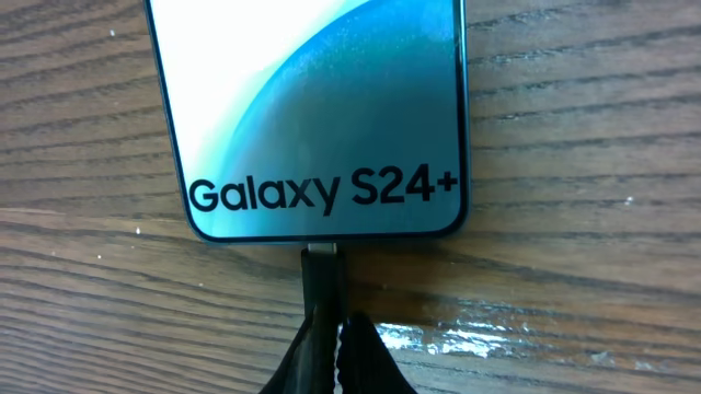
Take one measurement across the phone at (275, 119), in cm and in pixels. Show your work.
Real size ~ 7.5 cm
Edges: (169, 121), (468, 117)
Size in pixels = sqrt((468 - 169)**2 + (121 - 117)**2) = 299 px
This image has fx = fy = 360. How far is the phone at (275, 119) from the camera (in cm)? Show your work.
Distance from the camera = focal length * real size / size in pixels = 360 * 7.5 / 299 = 9.0 cm
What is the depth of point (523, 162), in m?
0.09
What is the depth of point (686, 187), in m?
0.08
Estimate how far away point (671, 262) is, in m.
0.08
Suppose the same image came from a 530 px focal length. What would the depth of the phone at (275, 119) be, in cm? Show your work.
Distance from the camera = focal length * real size / size in pixels = 530 * 7.5 / 299 = 13.3 cm
